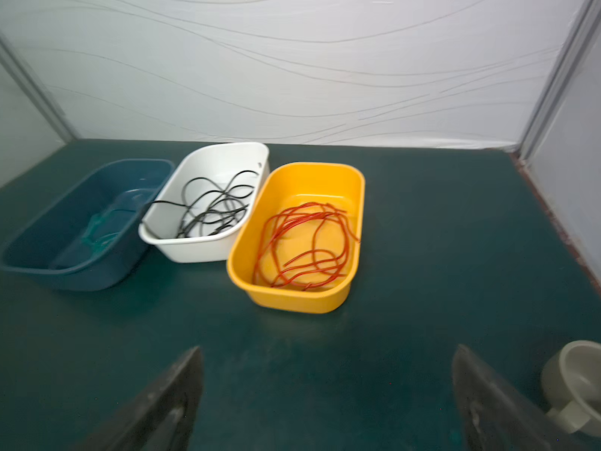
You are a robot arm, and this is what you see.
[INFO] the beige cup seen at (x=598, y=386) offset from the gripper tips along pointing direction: 8.2 cm
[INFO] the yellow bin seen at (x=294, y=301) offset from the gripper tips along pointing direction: 15.8 cm
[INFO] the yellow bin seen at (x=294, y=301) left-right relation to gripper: Left
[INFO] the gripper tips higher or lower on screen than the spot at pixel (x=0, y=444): Higher
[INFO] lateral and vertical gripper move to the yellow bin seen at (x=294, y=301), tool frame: Left: 3.5 cm and down: 12.5 cm
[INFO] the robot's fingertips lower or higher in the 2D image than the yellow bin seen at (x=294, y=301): Lower
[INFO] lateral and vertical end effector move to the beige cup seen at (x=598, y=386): Right: 26.2 cm and down: 15.7 cm
